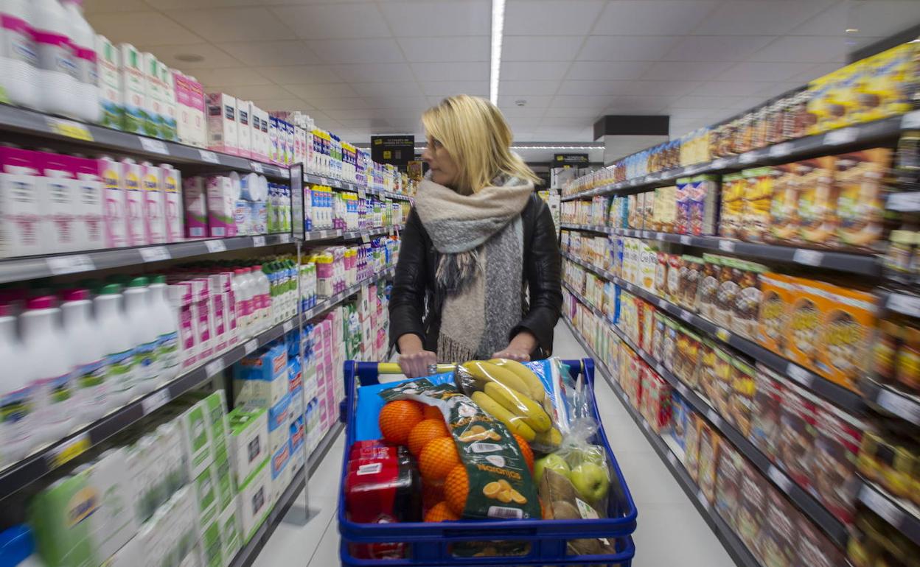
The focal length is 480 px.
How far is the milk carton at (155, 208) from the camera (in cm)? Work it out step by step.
Endpoints: (150, 164), (157, 243)
Actual size ≈ 26.3 cm
Size in pixels = √((157 - 150)² + (243 - 164)²) = 79 px
Distance = focal length · actual size / size in pixels = 480 · 26.3 / 79 = 159.8 cm
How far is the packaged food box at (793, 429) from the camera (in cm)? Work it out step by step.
Endpoints: (799, 388), (792, 478)
Actual size ≈ 32.0 cm
Size in pixels = √((799 - 792)² + (478 - 388)²) = 90 px
Distance = focal length · actual size / size in pixels = 480 · 32.0 / 90 = 170.7 cm
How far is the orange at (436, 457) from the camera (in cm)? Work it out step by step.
Endpoints: (439, 437), (438, 484)
Actual size ≈ 7.8 cm
Size in pixels = √((439 - 438)² + (484 - 437)²) = 47 px
Distance = focal length · actual size / size in pixels = 480 · 7.8 / 47 = 79.7 cm
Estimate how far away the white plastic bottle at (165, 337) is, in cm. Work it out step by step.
Endpoints: (158, 280), (172, 378)
Actual size ≈ 32.1 cm
Size in pixels = √((172 - 158)² + (378 - 280)²) = 99 px
Distance = focal length · actual size / size in pixels = 480 · 32.1 / 99 = 155.6 cm
